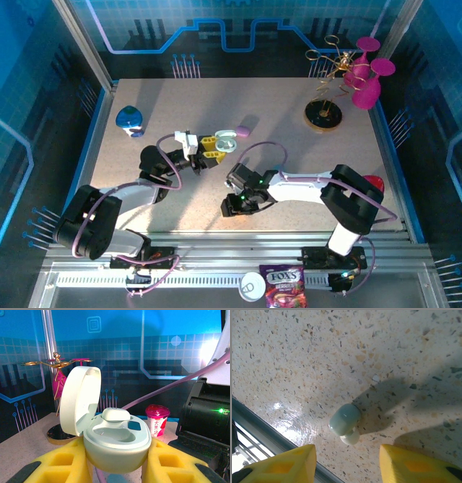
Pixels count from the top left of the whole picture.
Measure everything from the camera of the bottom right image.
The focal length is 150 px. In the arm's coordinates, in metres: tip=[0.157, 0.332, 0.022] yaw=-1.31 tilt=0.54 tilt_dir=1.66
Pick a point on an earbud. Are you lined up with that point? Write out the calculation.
Earbud: pixel (345, 422)
Spot straight below the gripper: (352, 445)
Gap right in the image: about -0.001 m
Gap up in the image: about 0.021 m
Image right, in the arm's axes = (cos(yaw), sin(yaw)) = (cos(-1.31), sin(-1.31)) = (0.258, -0.966)
Image up, in the arm's axes = (-sin(yaw), cos(yaw)) = (0.966, 0.258)
Move = gap right * image right + gap up * image up = -0.001 * (0.258, -0.966) + 0.021 * (0.966, 0.258) = (0.020, 0.006) m
New position = tip + move = (0.157, 0.332) + (0.020, 0.006) = (0.177, 0.338) m
Length of the move = sqrt(0.020^2 + 0.006^2) = 0.021 m
Lined up (within 0.02 m)? 0.021 >= 0.02, so no
